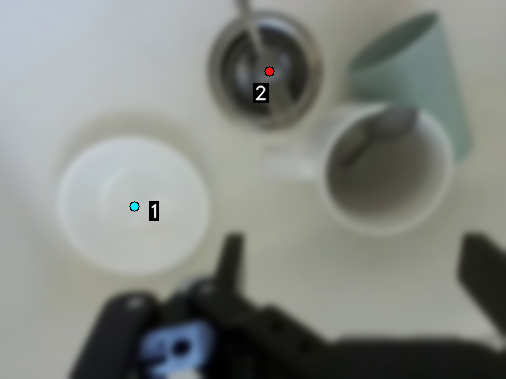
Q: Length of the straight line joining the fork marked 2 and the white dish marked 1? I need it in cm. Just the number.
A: 19.8
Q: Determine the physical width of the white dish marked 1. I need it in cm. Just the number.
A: 14.5
